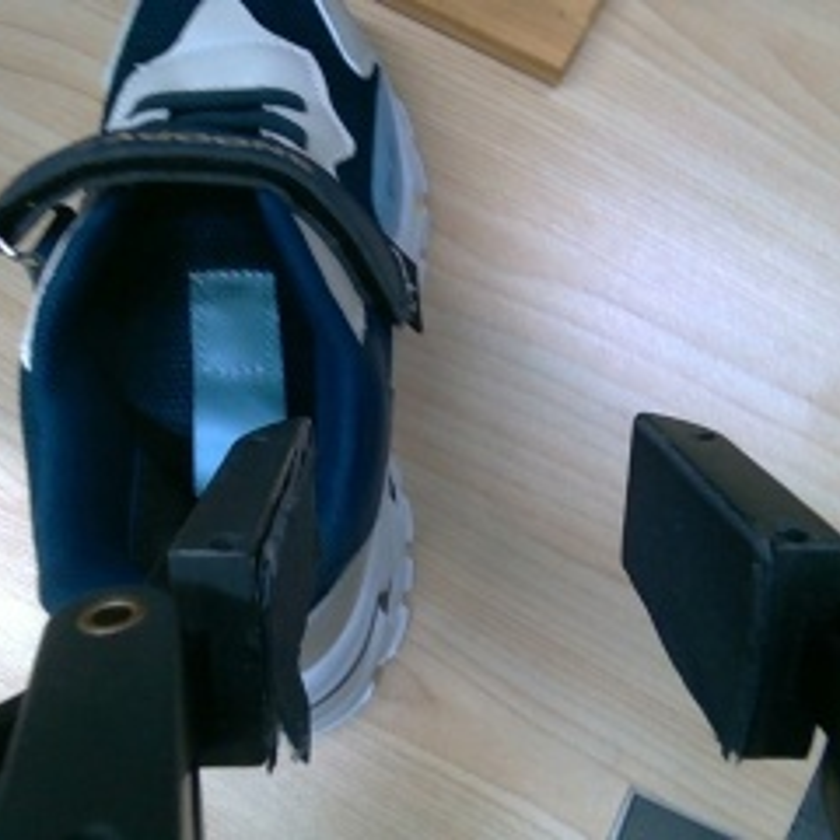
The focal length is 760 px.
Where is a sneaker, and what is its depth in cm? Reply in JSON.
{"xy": [225, 271], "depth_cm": 18.1}
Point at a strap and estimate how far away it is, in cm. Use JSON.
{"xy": [124, 159], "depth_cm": 14.0}
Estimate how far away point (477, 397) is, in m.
0.23
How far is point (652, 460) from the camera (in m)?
0.10
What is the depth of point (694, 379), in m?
0.23
